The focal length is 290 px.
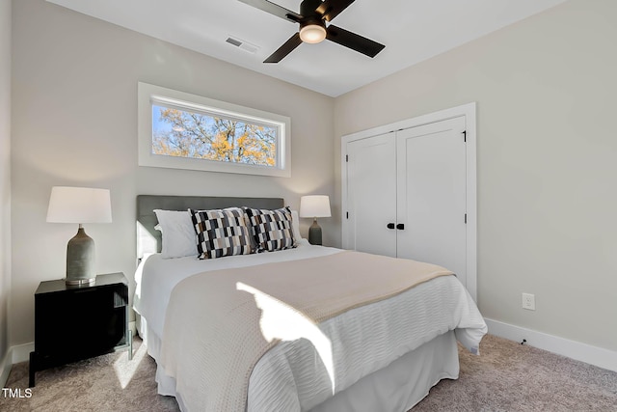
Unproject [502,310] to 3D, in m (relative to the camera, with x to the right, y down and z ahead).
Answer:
(1.78, 0.96, 2.66)

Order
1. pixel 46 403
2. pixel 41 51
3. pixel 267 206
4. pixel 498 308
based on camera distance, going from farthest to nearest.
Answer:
pixel 267 206 → pixel 498 308 → pixel 41 51 → pixel 46 403

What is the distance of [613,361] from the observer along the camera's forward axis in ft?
6.79

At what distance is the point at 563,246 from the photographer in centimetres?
232

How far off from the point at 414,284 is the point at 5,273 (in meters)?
2.74

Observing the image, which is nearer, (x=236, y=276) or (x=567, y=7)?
(x=236, y=276)

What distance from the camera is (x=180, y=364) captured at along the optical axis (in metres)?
1.30

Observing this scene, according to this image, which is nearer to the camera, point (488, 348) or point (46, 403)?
point (46, 403)

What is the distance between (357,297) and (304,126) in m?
2.98

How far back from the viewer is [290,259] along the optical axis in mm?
2312

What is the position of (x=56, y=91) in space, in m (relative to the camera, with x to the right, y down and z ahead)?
(-2.02, -0.92, 2.32)

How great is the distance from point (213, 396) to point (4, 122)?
2.36 meters

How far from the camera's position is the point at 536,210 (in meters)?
2.45

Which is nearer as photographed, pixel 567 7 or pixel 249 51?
pixel 567 7

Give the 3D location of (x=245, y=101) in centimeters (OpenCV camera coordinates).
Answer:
(-74, -122, 338)

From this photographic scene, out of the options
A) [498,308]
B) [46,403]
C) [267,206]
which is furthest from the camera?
[267,206]

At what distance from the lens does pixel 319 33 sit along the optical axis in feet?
6.60

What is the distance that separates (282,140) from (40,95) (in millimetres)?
2295

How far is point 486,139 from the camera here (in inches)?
108

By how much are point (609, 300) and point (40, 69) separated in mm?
4645

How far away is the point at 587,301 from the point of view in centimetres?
221

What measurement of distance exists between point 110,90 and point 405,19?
2.65 metres

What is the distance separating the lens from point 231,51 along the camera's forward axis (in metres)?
3.02
